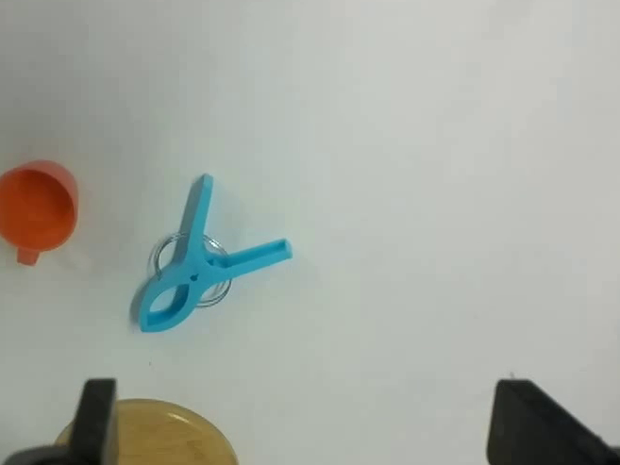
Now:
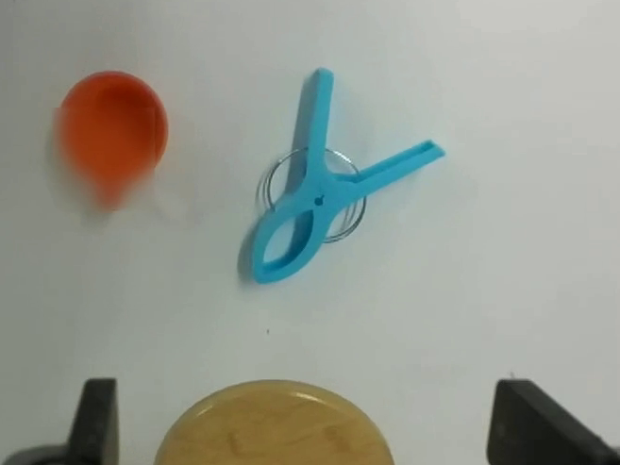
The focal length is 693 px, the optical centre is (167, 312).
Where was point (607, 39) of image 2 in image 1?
[422, 185]
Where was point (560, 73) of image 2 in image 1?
[386, 204]
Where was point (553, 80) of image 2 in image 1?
[381, 209]
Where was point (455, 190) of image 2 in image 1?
[302, 278]
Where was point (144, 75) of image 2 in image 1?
[65, 162]
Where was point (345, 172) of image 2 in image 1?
[218, 254]
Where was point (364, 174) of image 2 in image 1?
[232, 260]
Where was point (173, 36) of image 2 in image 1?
[90, 133]
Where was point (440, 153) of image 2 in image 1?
[291, 255]
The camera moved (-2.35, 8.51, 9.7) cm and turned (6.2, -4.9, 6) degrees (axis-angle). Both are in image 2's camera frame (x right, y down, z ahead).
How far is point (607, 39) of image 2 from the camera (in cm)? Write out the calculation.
In image 1: (422, 185)
Lens distortion: small
With the camera's turn undone = (422, 185) rotated by (-6.2, 4.9, -6) degrees = (476, 229)
Parallax in y = 229 - 39 = 190 px
Pixels from centre = 229 - 312 = -83 px
Depth = (focal length * move down - pixels from centre * move ahead) / parallax = (693 * 8.51 - (-83) * 9.7) / 190 = (5897.43 - (-805.1)) / 190 = 6702.53 / 190 = 35.3 cm
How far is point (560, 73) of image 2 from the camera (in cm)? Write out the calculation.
In image 1: (386, 204)
Lens distortion: small
With the camera's turn undone = (386, 204) rotated by (-6.2, 4.9, -6) degrees = (441, 252)
Parallax in y = 252 - 73 = 179 px
Pixels from centre = 252 - 312 = -60 px
Depth = (focal length * move down - pixels from centre * move ahead) / parallax = (693 * 8.51 - (-60) * 9.7) / 179 = (5897.43 - (-582)) / 179 = 6479.43 / 179 = 36.2 cm
